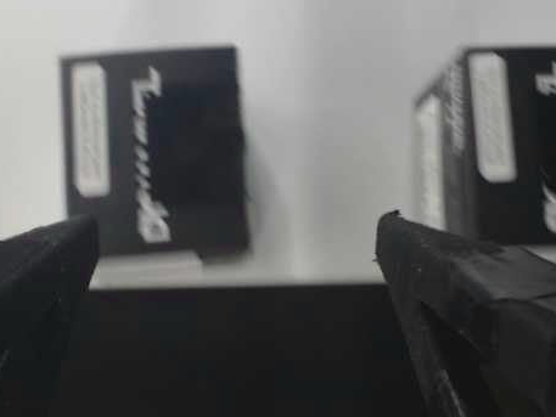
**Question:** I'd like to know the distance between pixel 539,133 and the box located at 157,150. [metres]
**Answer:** 0.104 metres

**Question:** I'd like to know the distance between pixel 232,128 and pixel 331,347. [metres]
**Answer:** 0.088 metres

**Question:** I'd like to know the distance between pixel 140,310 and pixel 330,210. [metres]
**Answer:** 0.071 metres

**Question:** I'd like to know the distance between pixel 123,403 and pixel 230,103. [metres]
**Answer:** 0.105 metres

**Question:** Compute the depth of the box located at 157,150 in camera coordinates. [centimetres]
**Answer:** 20.7 centimetres

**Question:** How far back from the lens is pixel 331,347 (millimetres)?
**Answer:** 258 millimetres

